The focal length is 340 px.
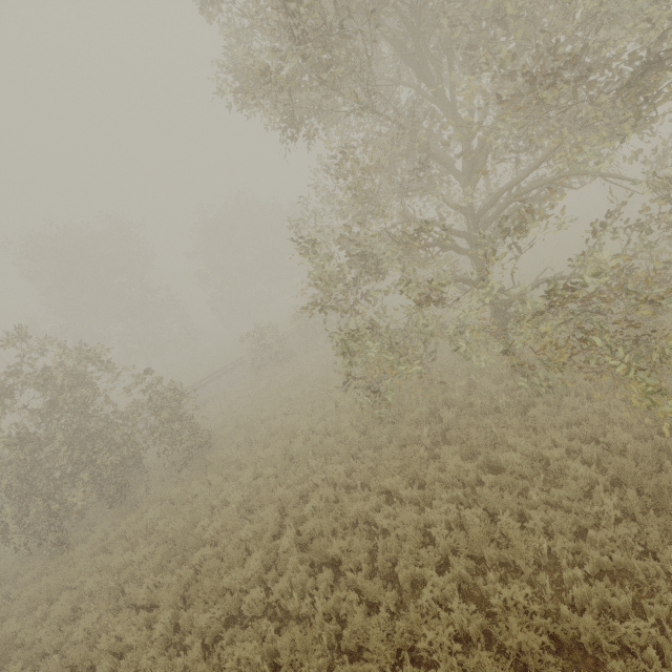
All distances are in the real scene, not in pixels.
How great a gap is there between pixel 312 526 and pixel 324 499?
2.42 ft

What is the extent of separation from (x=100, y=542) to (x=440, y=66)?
1789cm

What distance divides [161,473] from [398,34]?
17.4 metres

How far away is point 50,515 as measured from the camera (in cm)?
1211

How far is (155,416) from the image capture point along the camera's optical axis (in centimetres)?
1266

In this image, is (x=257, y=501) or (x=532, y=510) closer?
(x=532, y=510)

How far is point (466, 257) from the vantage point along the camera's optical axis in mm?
21641

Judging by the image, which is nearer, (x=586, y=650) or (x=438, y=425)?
(x=586, y=650)

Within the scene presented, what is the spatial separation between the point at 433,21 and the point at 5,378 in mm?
16980

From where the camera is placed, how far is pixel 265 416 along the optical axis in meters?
15.7

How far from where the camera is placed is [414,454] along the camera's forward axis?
30.3ft

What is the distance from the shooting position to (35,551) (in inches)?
484

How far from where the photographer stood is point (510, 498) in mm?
6844

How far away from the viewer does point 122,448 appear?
1259 cm

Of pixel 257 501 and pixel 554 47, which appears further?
pixel 257 501

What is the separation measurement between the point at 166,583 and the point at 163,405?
22.6ft

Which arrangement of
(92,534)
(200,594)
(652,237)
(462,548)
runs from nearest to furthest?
(462,548), (200,594), (92,534), (652,237)

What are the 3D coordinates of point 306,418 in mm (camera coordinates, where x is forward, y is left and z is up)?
(13562, 1208, -3327)

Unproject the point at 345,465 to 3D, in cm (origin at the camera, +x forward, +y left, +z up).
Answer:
(1016, -30, -392)

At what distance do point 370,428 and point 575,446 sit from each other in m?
5.91

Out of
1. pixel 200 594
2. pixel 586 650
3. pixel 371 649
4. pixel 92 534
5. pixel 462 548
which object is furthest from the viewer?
pixel 92 534

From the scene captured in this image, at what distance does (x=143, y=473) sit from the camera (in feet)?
47.8
